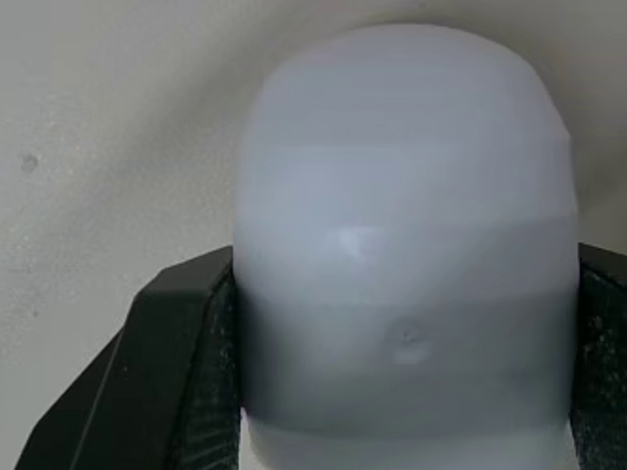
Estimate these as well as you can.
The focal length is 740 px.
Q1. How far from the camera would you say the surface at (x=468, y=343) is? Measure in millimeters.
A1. around 80 millimeters

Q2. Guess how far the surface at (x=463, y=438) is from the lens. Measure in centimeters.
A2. around 8.1 centimeters

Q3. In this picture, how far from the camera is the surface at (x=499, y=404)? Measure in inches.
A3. around 3.2 inches

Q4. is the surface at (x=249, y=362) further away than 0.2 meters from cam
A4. no

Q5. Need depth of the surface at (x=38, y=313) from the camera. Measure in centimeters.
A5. around 11.8 centimeters

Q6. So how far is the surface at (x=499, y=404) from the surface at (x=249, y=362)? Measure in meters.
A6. around 0.029 meters

